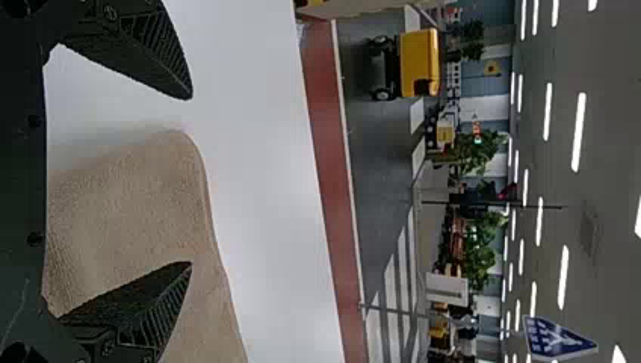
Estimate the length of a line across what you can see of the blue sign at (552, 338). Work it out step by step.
True span ≈ 46.9 cm
Opposite edges: (526, 338), (587, 338)
Span in pixels = 587 - 526 = 61 px
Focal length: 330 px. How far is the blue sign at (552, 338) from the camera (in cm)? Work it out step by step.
Distance from the camera = focal length · true span / span in pixels = 330 · 46.9 / 61 = 253.7 cm
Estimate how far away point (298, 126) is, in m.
0.573
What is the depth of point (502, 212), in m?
11.873
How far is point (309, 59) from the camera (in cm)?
252.4
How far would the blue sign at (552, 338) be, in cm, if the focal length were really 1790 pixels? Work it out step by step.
Distance from the camera = focal length · true span / span in pixels = 1790 · 46.9 / 61 = 1376.2 cm
